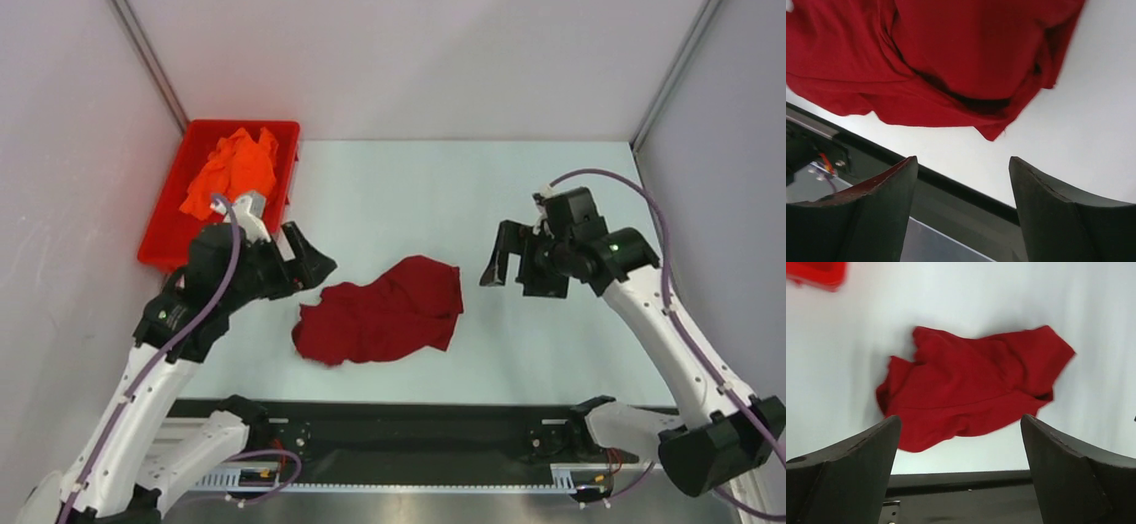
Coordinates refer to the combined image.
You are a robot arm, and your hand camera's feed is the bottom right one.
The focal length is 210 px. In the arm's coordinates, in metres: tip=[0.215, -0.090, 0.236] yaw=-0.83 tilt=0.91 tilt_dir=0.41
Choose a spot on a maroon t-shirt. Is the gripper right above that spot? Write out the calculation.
Maroon t-shirt: at (972, 388)
Spot straight below the gripper: (912, 401)
Offset right in the picture: about 0.106 m
Offset up in the picture: about 0.020 m
Picture right, in the arm's axes = (cos(yaw), sin(yaw)) = (cos(-0.83), sin(-0.83)) = (0.675, -0.738)
Picture up, in the arm's axes = (-sin(yaw), cos(yaw)) = (0.738, 0.675)
Move = offset right * picture right + offset up * picture up = 0.106 * (0.675, -0.738) + 0.020 * (0.738, 0.675) = (0.086, -0.065) m
Target = tip + move = (0.215, -0.090) + (0.086, -0.065) = (0.301, -0.155) m
Length of the move = sqrt(0.086^2 + (-0.065)^2) = 0.108 m
Lined up (within 0.02 m)? 0.108 >= 0.02, so no
